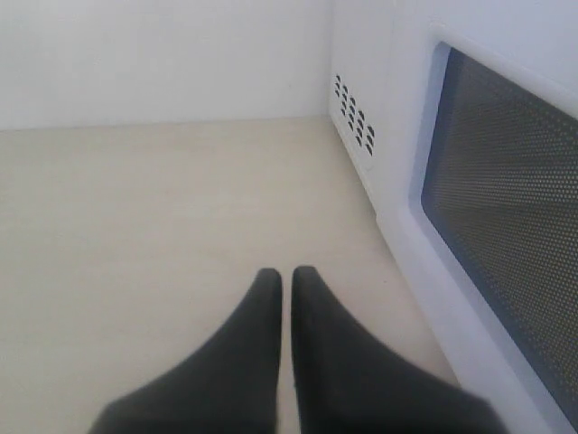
Query: I need to know: is the surface at (444, 14) over 47cm from the camera?
Result: no
Query: How do the surface at (406, 193) and the surface at (349, 112) compare, which is closer to the camera? Reply in plain English.
Result: The surface at (406, 193) is the nearer one.
Query: Estimate how far from the lens the surface at (374, 277) is. [centimeters] Reply in plain English.
Result: Looks like 38.9cm.
Query: Is the surface at (386, 259) less than 90cm from the camera?
Result: yes
